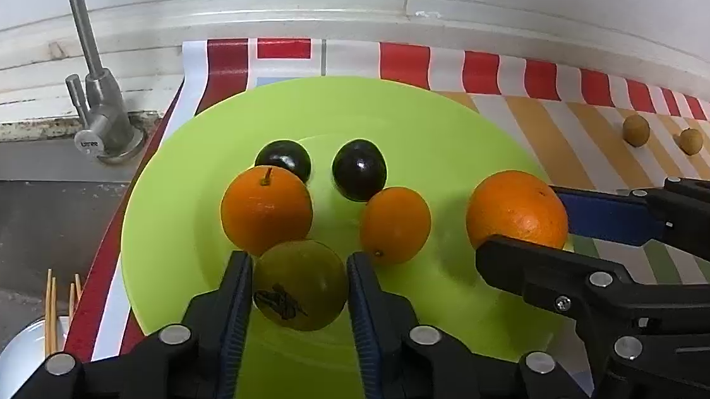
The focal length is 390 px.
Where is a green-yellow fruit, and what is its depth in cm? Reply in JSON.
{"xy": [298, 286], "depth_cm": 10.6}
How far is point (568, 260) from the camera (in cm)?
8.9
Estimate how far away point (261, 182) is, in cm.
15.9
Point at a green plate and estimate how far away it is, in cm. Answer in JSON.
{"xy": [298, 386], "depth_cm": 11.9}
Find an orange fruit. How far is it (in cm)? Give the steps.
Pixel: (266, 204)
Edges: (222, 224), (308, 192)
Apparent size = sqrt((308 - 222)**2 + (224 - 192)**2) = 92 px
Real size ~ 3.9 cm
Depth = focal length * real size / apparent size = 390 * 3.9 / 92 = 16.5 cm
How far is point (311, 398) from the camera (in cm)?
11.6
